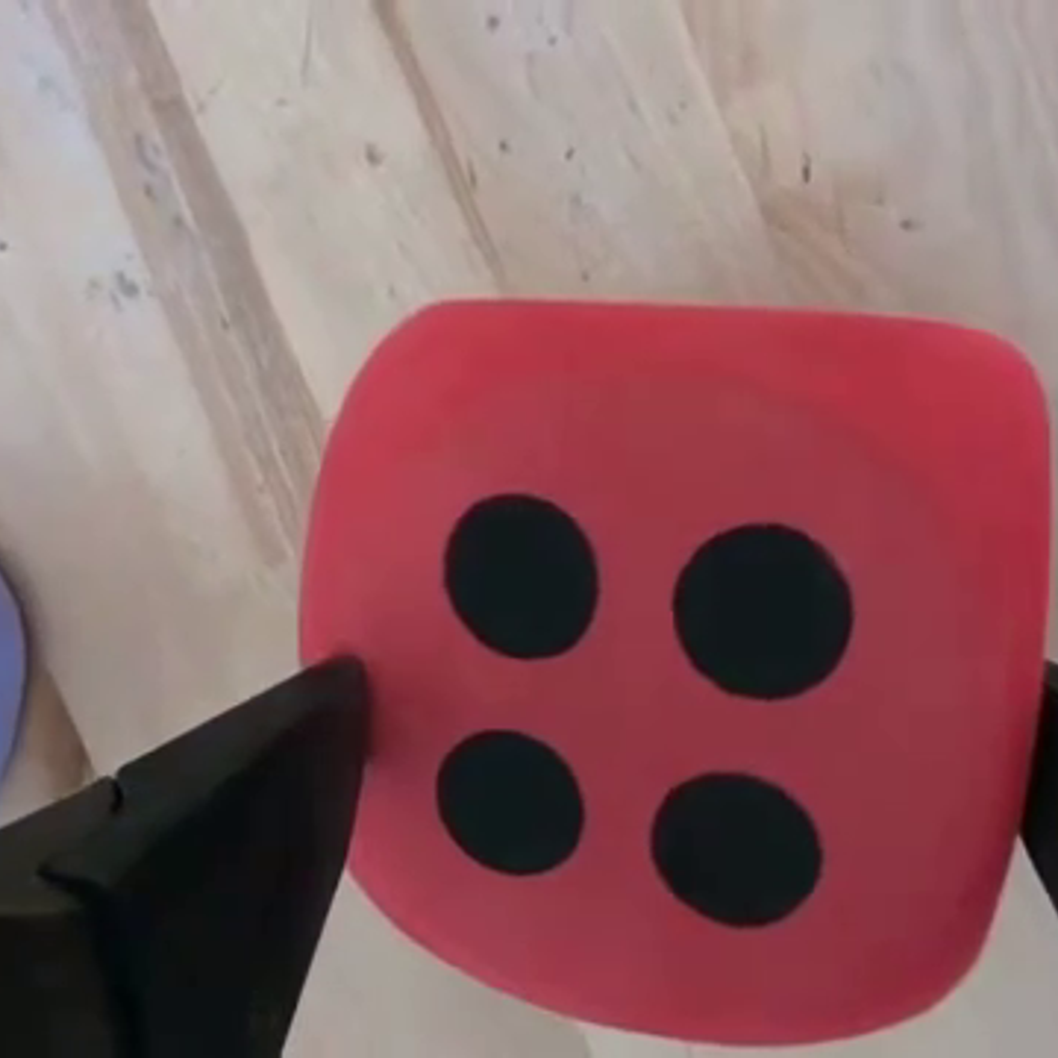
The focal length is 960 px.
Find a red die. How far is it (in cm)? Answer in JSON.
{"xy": [674, 662], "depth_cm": 9.2}
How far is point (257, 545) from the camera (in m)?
0.149
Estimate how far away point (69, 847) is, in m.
0.064
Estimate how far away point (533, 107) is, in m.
0.122
